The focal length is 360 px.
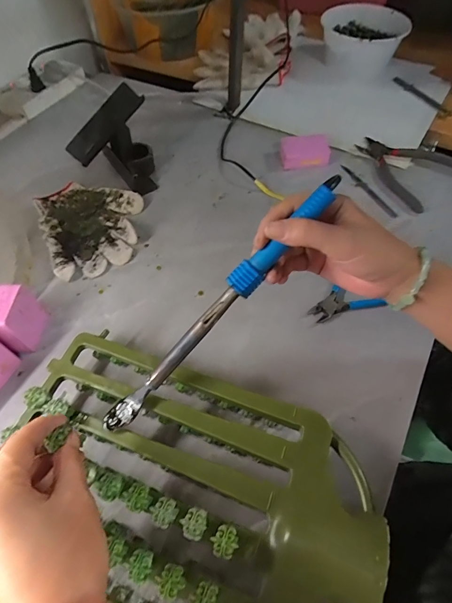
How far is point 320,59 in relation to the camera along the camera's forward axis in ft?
2.672

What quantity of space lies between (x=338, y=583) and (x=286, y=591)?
0.124 feet

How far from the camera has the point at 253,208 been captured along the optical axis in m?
0.563

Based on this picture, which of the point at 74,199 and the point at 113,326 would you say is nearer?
the point at 113,326

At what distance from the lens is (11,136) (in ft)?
2.437

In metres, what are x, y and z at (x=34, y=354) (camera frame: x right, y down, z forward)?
(-0.230, 0.063, 0.434)

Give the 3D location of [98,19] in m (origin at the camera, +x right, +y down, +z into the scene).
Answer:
(-0.299, -0.658, 0.848)

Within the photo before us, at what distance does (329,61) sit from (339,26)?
14.6cm

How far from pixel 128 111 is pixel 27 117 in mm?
333

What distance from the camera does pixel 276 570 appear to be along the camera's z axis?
27.2 centimetres

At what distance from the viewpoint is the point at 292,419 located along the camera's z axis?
328 millimetres

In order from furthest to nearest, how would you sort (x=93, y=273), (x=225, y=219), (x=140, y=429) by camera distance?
(x=225, y=219)
(x=93, y=273)
(x=140, y=429)

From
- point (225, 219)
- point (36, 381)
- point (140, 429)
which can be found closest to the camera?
point (140, 429)

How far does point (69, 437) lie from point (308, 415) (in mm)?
200

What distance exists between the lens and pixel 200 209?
1.864ft

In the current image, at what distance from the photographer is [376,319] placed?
43.5 cm

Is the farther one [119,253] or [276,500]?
[119,253]

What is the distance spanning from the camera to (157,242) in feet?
1.741

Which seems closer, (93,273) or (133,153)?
(93,273)

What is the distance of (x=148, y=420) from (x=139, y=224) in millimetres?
300

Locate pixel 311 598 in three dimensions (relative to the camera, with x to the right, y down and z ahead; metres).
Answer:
(0.062, 0.214, 0.262)

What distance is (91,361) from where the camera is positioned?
413 mm

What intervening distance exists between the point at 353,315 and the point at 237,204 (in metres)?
0.255
